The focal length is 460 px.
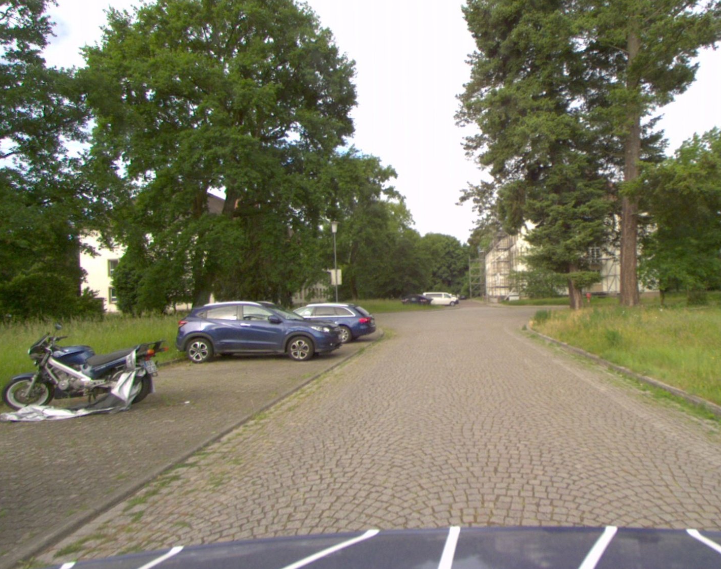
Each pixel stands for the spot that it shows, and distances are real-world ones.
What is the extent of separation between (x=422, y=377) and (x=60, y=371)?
5766 millimetres

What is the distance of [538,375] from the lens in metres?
8.89

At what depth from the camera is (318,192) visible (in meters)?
32.6

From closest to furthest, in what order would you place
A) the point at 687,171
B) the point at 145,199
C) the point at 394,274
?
the point at 687,171
the point at 145,199
the point at 394,274

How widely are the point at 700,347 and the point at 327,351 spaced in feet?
29.9

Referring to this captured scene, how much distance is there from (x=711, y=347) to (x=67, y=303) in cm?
3511

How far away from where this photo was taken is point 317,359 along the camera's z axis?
13654mm

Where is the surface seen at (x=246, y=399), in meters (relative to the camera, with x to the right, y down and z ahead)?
(-1.89, 2.05, 8.74)

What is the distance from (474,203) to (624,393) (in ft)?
77.2

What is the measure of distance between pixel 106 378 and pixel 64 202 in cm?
2351

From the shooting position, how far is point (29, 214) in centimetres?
2227

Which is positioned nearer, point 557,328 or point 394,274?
point 557,328

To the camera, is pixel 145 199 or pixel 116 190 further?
pixel 145 199

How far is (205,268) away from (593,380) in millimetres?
26897

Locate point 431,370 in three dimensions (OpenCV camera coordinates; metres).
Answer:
(1.65, 1.93, 10.17)

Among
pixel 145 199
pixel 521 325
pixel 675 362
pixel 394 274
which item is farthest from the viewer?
pixel 394 274

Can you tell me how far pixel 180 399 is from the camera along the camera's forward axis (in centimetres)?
920

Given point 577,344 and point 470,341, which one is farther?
point 470,341

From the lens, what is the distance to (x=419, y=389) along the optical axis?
26.8 feet

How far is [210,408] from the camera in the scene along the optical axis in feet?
26.7

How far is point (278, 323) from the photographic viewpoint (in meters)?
12.7

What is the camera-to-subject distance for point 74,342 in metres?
13.2

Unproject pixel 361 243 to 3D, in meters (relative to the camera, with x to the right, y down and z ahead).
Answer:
(0.81, -5.82, 67.94)
